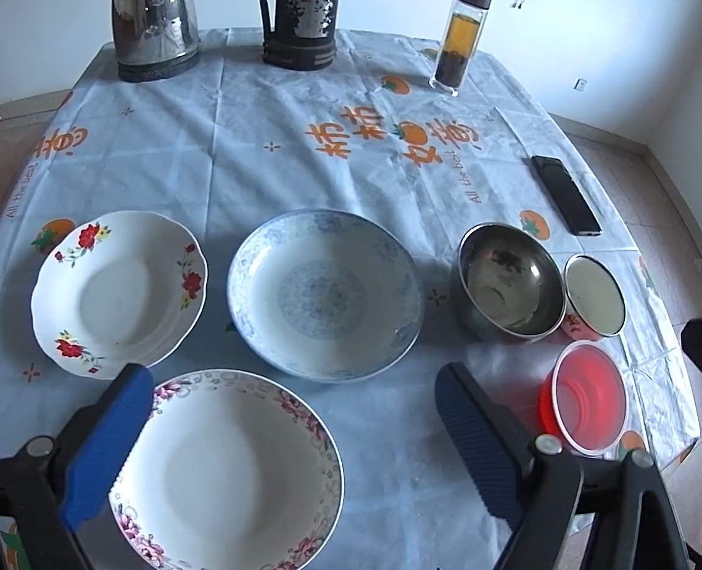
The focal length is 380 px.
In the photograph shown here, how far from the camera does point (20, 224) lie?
12.59 inches

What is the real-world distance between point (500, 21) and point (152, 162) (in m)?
2.140

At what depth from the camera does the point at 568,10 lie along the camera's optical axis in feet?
5.061

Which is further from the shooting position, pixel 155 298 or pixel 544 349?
pixel 544 349

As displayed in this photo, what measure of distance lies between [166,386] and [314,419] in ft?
0.378

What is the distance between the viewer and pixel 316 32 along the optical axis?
523 millimetres

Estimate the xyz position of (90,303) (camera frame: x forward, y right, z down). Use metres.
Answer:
(0.296, -0.246, 0.021)

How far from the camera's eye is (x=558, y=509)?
5.8cm

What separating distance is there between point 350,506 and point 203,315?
21.0 centimetres

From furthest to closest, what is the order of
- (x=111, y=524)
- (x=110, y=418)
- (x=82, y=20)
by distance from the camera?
(x=82, y=20)
(x=111, y=524)
(x=110, y=418)

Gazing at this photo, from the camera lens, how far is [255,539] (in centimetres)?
23.2

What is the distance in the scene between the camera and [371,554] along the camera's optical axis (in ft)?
0.805

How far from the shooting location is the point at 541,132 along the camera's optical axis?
626mm

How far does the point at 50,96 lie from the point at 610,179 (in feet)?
12.386

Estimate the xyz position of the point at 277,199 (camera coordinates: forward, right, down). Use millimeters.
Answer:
(407, -81, -95)

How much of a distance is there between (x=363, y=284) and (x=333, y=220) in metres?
0.071

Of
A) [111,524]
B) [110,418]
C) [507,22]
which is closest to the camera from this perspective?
[110,418]

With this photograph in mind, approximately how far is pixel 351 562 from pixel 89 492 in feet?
0.831

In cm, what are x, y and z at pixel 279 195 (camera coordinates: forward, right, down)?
(41.2, -8.0, -10.2)

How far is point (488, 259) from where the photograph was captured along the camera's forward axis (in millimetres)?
372

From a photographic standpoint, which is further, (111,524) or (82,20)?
(82,20)

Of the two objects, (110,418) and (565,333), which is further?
(565,333)

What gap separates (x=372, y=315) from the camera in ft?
1.148
